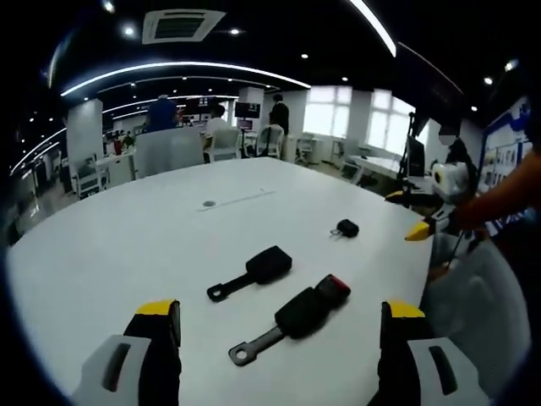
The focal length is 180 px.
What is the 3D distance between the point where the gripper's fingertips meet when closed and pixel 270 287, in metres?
0.18

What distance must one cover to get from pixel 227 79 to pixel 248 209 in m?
5.76

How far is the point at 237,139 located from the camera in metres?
2.45

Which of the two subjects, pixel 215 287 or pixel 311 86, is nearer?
pixel 215 287

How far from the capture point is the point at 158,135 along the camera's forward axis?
2.854 feet

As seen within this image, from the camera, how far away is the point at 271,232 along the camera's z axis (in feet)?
1.42

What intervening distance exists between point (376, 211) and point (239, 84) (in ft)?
22.31

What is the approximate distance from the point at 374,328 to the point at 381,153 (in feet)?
14.32

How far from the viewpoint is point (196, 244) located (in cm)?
36.4

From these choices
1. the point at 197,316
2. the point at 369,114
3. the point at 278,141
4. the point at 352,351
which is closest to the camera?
the point at 352,351

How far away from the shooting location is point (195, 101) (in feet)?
9.04

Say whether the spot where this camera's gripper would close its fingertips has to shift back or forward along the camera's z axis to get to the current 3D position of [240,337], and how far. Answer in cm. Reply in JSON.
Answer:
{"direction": "forward", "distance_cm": 8.5}

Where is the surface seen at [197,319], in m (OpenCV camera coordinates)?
(-0.121, 0.152, 0.213)

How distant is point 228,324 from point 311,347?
121 mm

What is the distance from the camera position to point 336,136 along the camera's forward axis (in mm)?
4400

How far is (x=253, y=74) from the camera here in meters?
4.14

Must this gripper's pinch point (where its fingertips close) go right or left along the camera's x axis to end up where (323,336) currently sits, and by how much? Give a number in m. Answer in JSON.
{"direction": "right", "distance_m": 0.059}

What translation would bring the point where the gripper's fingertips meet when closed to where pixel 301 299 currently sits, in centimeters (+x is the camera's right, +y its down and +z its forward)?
(2.8, 6.0, 11.8)

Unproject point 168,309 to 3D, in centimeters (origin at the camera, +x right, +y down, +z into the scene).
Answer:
(-6.1, 5.1, 7.5)

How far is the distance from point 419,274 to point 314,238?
28.1cm

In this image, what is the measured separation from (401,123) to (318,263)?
4.43 metres

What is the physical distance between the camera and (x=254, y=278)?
11.29 inches

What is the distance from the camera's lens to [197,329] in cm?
19.8

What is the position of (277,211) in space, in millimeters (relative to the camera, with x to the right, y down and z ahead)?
(-5, -16, 530)

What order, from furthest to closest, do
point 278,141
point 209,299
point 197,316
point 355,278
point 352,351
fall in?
point 278,141 > point 355,278 > point 209,299 > point 197,316 > point 352,351

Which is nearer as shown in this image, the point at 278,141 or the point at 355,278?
the point at 355,278

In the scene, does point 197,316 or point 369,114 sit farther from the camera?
point 369,114
